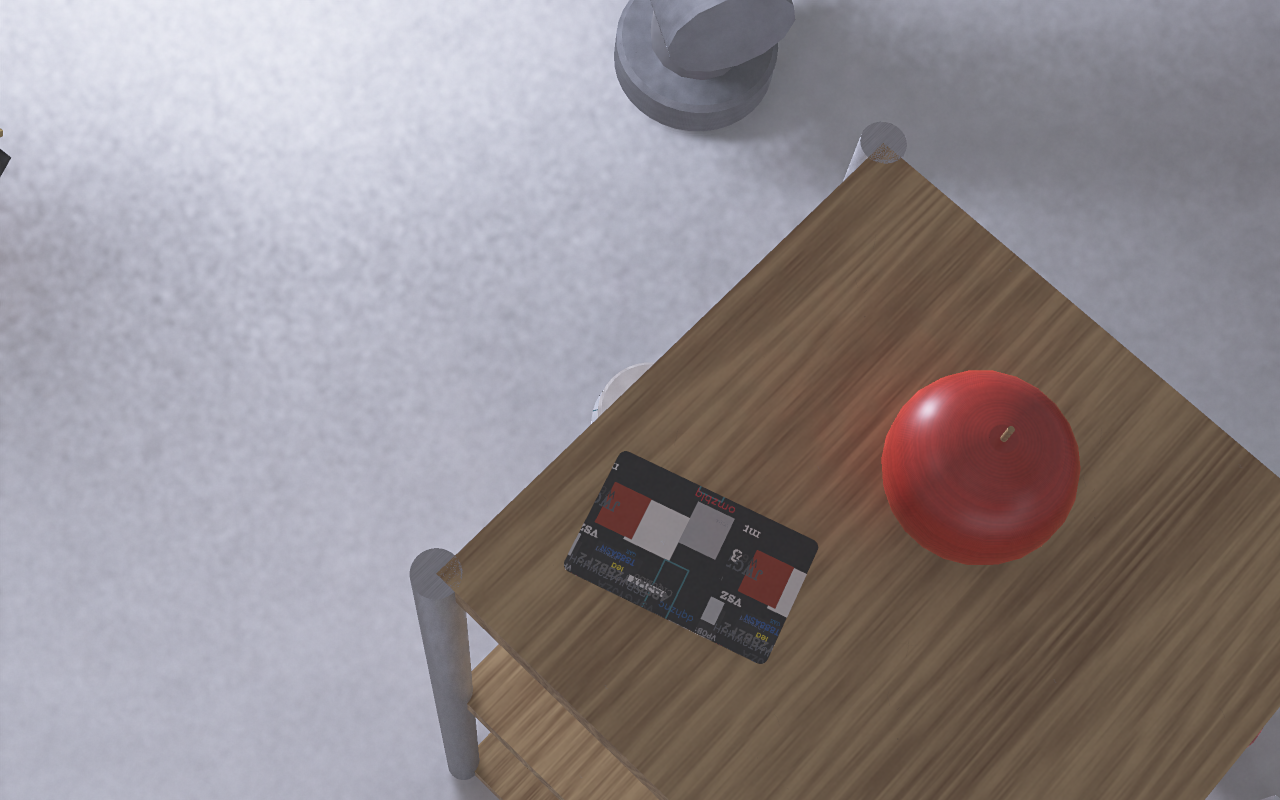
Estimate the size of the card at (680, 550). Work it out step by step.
Actual size ≈ 8.6 cm
Endpoints: (591, 508), (792, 604)
Size in the image = √((792 − 591)² + (604 − 508)²) = 223 px
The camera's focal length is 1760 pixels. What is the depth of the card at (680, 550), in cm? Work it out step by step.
Distance from the camera = focal length × actual size ÷ size in the image = 1760 × 8.6 ÷ 223 = 67.9 cm
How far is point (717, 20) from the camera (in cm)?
116.1
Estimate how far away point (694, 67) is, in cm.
121.1
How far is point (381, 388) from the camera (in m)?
1.202
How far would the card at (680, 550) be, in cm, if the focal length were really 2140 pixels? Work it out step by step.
Distance from the camera = focal length × actual size ÷ size in the image = 2140 × 8.6 ÷ 223 = 82.5 cm
